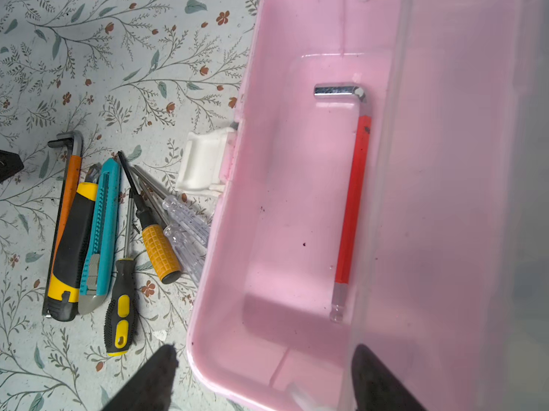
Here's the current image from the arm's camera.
Question: To open up the sideways distance to the frosted lid, should the arm shift left or right as seen by the wrist camera?
[A] left [B] right
Answer: [A]

Question: Sliding the camera sideways to get the frosted lid out of the shot quickest, which way should it move, left or right?
[A] right [B] left
Answer: [B]

